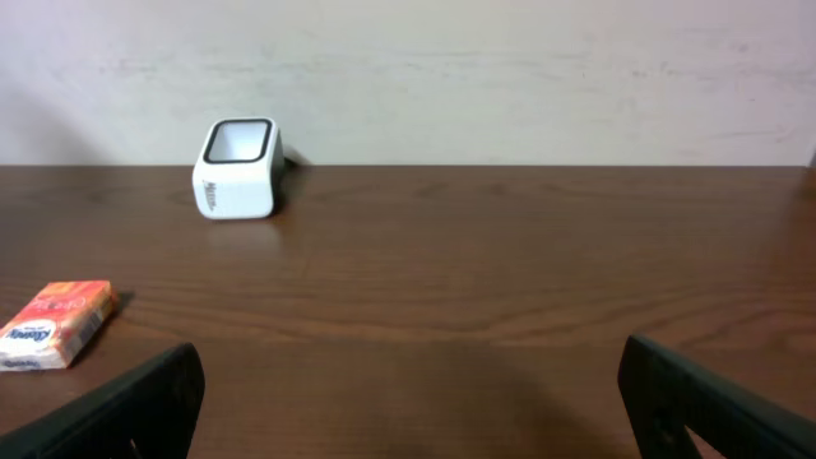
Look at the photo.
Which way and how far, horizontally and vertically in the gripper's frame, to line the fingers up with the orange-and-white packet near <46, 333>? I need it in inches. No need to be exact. left by 10 in; down by 5 in
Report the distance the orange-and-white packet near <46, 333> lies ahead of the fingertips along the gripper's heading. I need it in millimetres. around 161 mm
